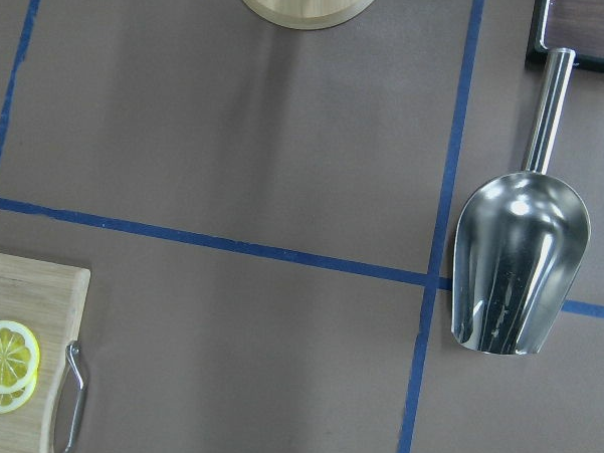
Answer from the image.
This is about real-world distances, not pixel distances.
[INFO] line length the spot at (138, 14) to the spot at (259, 364): 33 cm
[INFO] spatial distance the spot at (73, 122) to the spot at (339, 196): 25 cm
[INFO] the spot at (454, 364) distance from lens: 38 cm
[INFO] depth to the spot at (259, 364): 39 cm
[INFO] estimated depth of the spot at (73, 122): 42 cm
